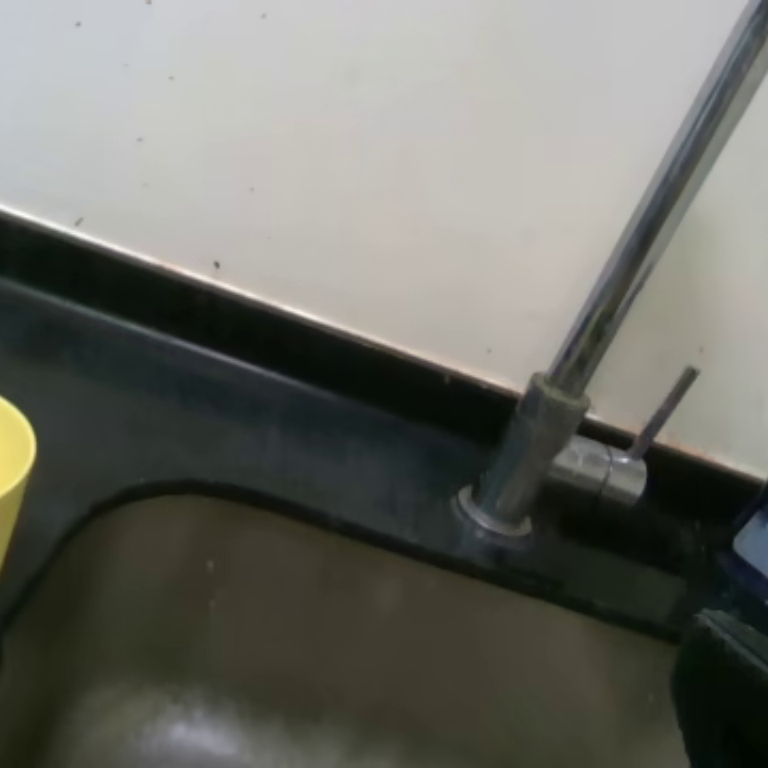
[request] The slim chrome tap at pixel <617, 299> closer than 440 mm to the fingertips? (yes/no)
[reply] Yes
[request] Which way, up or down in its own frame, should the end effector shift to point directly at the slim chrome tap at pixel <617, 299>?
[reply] Down
